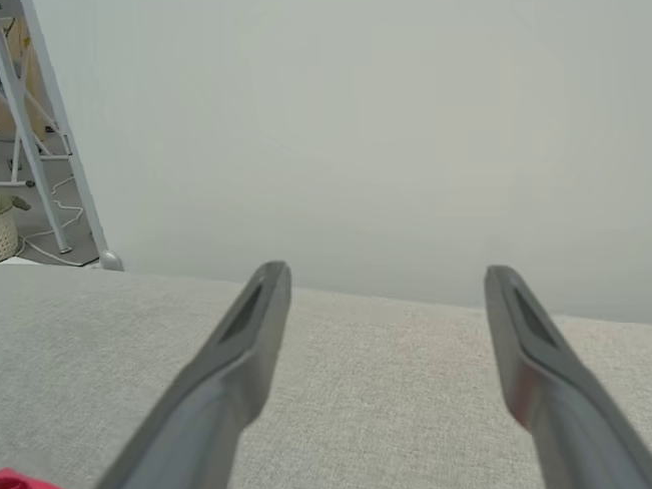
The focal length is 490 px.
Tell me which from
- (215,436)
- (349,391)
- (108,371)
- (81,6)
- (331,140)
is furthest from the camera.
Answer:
(81,6)

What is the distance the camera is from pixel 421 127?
59.0 cm

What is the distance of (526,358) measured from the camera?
0.264 ft

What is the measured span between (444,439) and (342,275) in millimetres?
445

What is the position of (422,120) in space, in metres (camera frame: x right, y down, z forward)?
(0.117, -0.150, 0.586)

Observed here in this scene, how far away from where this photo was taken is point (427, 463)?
0.942ft

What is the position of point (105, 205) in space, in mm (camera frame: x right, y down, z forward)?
(-381, -68, 891)

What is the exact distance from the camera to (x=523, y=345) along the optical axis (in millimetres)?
82

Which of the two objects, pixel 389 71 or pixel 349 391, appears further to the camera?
pixel 389 71

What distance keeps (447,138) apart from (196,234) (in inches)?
17.55

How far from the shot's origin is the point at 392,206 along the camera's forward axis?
653mm

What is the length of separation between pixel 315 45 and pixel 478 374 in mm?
438

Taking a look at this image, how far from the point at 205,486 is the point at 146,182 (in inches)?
32.00

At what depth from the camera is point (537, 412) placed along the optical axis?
7.7cm

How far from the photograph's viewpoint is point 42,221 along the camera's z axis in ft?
6.10

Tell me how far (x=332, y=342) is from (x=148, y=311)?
7.42 inches

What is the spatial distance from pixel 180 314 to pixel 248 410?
1.349 feet

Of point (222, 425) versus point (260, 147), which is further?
point (260, 147)

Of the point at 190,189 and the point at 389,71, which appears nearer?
the point at 389,71

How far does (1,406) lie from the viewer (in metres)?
0.38

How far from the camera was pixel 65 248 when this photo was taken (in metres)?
1.64

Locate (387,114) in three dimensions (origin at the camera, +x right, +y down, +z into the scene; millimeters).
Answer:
(76, -160, 601)

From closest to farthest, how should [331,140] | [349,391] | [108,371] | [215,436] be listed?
[215,436], [349,391], [108,371], [331,140]
